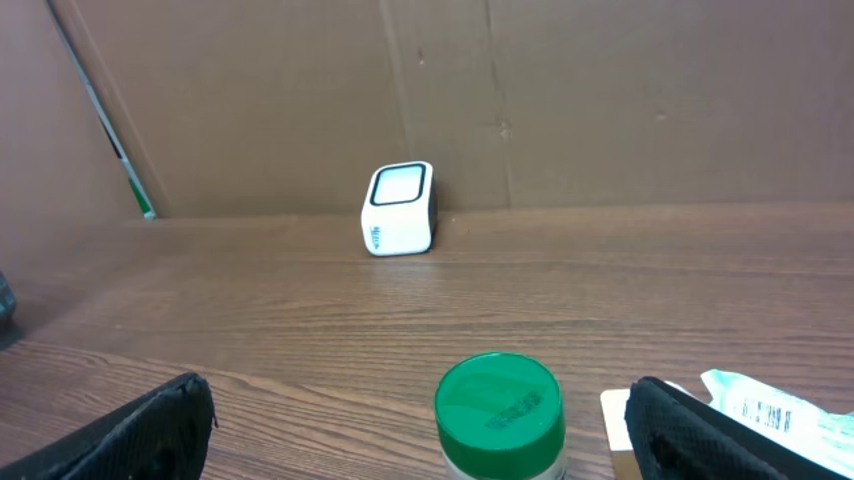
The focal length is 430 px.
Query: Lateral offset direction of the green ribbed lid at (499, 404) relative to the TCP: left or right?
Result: Right
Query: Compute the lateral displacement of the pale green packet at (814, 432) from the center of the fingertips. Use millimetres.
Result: 187 millimetres to the right
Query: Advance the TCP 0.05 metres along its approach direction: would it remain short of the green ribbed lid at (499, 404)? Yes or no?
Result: Yes
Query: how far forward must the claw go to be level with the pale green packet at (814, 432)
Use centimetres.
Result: 8 centimetres
